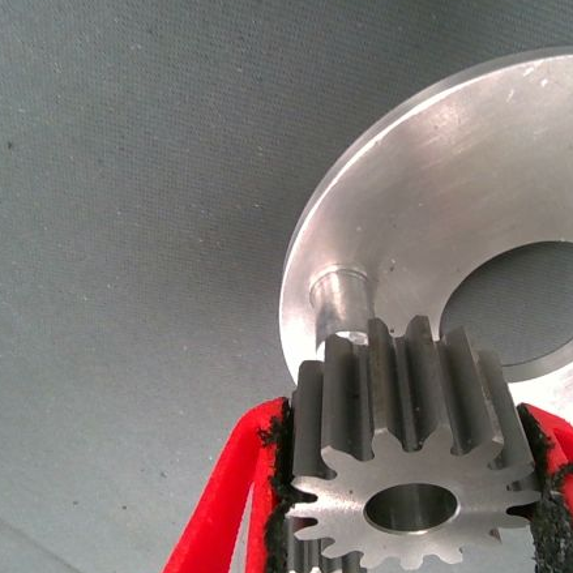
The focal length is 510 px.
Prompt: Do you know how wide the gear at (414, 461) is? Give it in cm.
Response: About 3.6 cm, judging by the image.

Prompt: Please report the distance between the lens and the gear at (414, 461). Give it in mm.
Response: Close to 74 mm.

